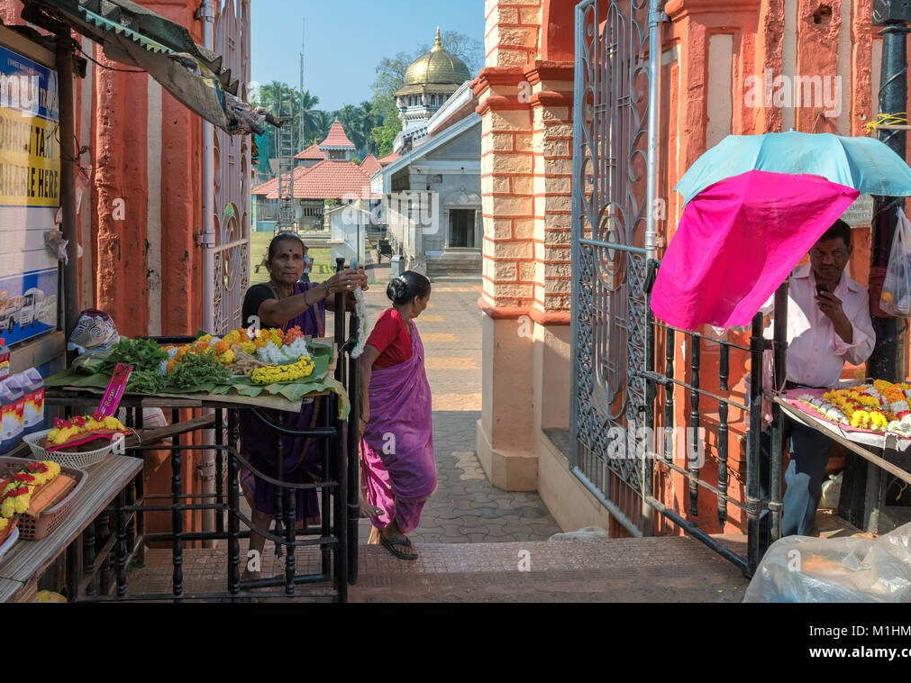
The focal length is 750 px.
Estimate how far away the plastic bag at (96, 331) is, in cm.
398.8
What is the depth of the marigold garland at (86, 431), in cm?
308.8
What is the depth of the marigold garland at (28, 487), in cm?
243.9
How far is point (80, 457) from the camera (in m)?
2.961
